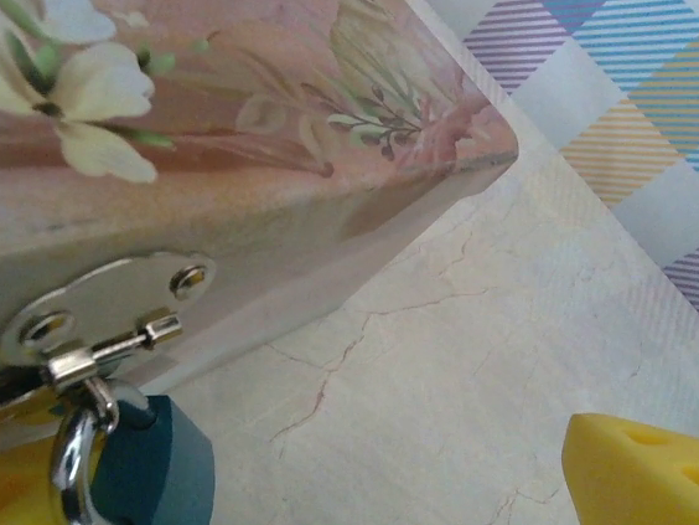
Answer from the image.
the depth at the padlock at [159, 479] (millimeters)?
71 mm
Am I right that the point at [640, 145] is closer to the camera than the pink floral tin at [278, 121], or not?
No
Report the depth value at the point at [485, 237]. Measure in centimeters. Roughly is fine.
29 cm
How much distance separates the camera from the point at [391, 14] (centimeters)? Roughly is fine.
13 cm
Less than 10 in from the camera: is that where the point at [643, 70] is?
No
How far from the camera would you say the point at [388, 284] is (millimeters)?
207 mm
